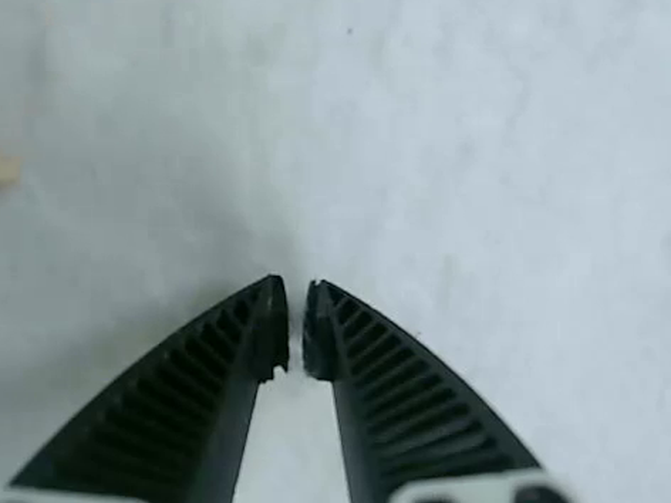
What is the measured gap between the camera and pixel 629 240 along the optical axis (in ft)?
0.591

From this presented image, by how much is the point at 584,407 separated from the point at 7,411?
14.6 cm

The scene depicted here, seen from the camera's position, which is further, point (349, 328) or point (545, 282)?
point (545, 282)

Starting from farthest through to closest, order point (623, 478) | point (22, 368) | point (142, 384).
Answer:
point (623, 478) > point (22, 368) > point (142, 384)

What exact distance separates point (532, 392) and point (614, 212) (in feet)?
0.175

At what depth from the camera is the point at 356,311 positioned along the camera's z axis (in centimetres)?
12.1

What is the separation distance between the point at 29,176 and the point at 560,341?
13.8cm

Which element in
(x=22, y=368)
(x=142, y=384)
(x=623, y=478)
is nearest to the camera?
(x=142, y=384)

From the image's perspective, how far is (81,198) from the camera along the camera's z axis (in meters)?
0.135

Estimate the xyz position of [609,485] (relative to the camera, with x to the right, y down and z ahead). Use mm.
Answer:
(78, 66, 191)

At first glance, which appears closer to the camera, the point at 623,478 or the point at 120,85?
the point at 120,85

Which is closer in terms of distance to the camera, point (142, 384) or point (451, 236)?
point (142, 384)

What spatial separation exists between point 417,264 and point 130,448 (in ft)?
0.294

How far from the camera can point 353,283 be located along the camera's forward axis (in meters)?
0.156

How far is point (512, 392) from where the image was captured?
175mm

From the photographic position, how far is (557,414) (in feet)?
0.594

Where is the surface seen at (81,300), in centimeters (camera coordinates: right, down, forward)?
(-5.5, 1.1, 13.9)

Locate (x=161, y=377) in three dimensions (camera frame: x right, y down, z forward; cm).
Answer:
(-2.8, 2.0, 10.2)

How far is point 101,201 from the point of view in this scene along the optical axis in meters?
0.137

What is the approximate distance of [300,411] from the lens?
0.536ft

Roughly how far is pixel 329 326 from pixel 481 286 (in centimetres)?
6.1

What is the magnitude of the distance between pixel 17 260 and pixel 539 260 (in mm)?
126

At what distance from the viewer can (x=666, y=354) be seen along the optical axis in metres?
0.189
